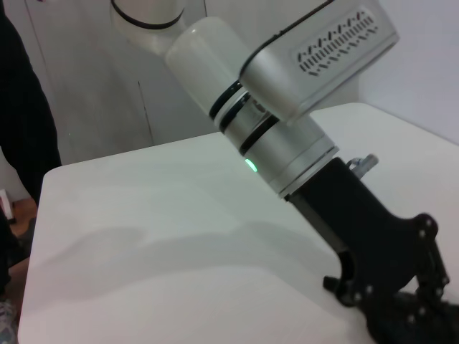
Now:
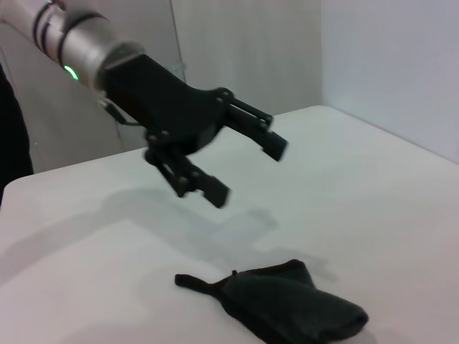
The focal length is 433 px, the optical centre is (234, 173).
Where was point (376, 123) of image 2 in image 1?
[415, 122]
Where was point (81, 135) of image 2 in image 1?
[113, 128]
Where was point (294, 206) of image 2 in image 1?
hidden
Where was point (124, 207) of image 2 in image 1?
[159, 198]
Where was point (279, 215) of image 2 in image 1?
hidden
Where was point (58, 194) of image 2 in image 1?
[95, 184]
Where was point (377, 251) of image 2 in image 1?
hidden
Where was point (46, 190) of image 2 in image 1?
[83, 180]
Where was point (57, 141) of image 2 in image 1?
[89, 133]
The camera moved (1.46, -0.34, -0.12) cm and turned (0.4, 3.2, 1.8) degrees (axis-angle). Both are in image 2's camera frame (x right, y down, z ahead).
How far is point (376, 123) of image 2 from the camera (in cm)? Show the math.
In image 1: (415, 122)
Lens distortion: small
With the camera's turn undone = (415, 122) rotated by (-0.4, -3.2, -1.8) degrees = (385, 121)
Disparity in x = 385 − 376 = 9 px, too small to triangulate
Depth by eye ≈ 71.8 cm
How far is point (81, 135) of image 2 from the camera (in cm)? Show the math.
In image 1: (113, 128)
Lens distortion: small
With the camera's turn undone = (113, 128) rotated by (-0.4, -3.2, -1.8) degrees = (85, 135)
Disparity in x = 85 − 81 = 4 px, too small to triangulate
Depth by eye ≈ 164.8 cm
